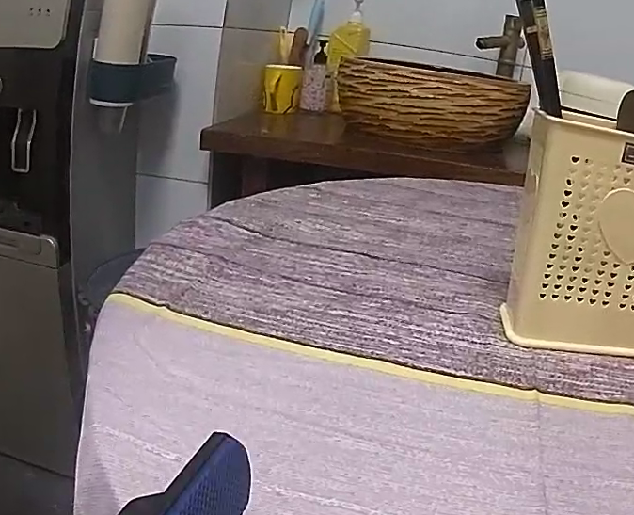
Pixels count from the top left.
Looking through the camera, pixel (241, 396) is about 30.4 cm away.
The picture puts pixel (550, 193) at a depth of 32.9 cm.
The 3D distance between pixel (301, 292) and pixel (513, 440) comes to 19.8 cm.
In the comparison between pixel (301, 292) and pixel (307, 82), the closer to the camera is pixel (301, 292).
